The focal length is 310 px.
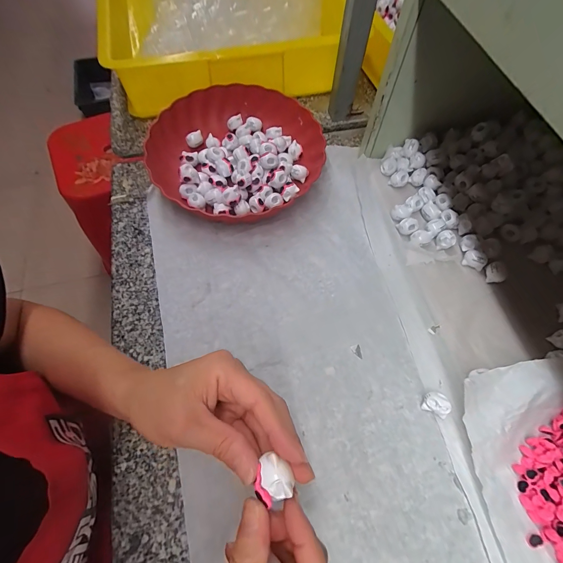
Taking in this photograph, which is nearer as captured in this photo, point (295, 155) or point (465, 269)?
point (465, 269)

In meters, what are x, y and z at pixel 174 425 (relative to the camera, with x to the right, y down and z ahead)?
(-0.065, 0.087, 0.188)

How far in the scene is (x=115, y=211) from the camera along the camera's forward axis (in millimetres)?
441

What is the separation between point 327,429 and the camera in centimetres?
32.3

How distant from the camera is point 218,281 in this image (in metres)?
0.40

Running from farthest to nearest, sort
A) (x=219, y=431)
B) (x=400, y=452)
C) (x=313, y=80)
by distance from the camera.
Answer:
(x=313, y=80) > (x=400, y=452) > (x=219, y=431)

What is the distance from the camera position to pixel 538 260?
15.60 inches

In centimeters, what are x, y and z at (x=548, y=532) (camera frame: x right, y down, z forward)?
(22.9, 21.6, 26.6)

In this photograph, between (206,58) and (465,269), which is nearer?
(465,269)

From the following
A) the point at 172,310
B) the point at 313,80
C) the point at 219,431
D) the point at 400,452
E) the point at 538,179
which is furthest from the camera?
the point at 313,80

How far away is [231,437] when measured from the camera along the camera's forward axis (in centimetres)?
19.2

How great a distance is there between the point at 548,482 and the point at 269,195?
42.7 centimetres

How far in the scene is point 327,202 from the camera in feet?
1.49

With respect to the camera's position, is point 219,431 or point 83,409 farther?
point 83,409

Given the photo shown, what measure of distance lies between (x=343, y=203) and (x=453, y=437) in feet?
1.03

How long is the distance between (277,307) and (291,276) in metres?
0.05

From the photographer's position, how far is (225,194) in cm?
41.0

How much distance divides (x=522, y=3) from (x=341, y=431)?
368mm

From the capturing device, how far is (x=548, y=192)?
1.369 ft

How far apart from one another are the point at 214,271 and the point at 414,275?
0.25 meters

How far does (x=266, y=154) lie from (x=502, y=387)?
1.288 feet

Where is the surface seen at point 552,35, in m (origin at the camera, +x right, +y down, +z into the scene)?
(0.163, -0.149, 0.187)

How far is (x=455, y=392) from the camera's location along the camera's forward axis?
1.109ft
